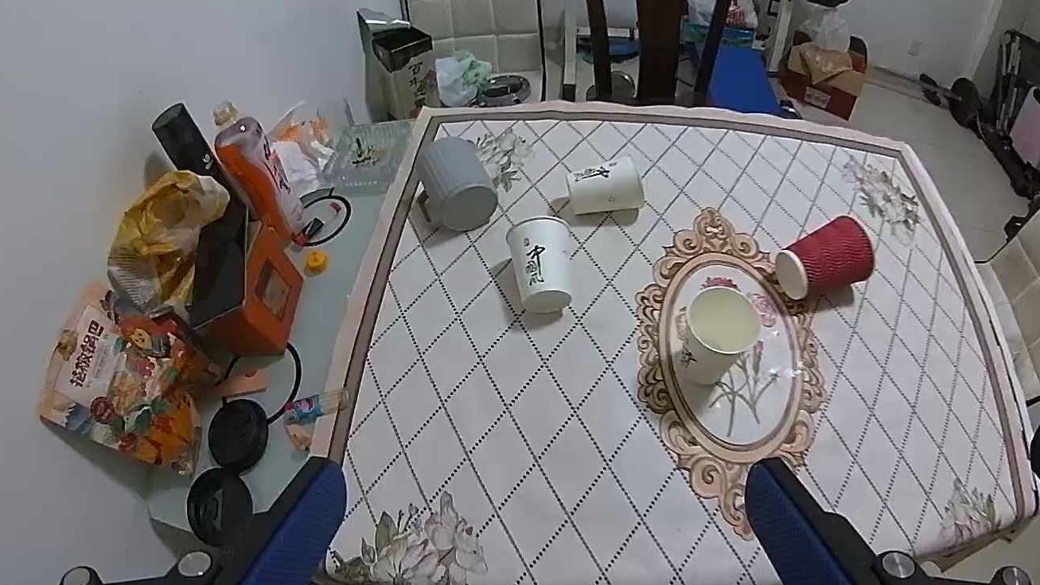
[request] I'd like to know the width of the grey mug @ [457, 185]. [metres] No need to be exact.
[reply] The grey mug @ [457, 185]: about 0.08 m.
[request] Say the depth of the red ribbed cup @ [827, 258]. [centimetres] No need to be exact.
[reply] Looks like 51 cm.
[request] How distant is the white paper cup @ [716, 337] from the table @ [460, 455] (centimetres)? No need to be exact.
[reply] Approximately 28 cm.
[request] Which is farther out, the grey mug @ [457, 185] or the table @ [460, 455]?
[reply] The grey mug lies farther out.
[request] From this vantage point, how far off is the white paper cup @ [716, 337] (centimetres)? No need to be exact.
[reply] Roughly 44 cm from the viewpoint.
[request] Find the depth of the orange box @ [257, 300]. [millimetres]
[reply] Somewhere near 498 mm.
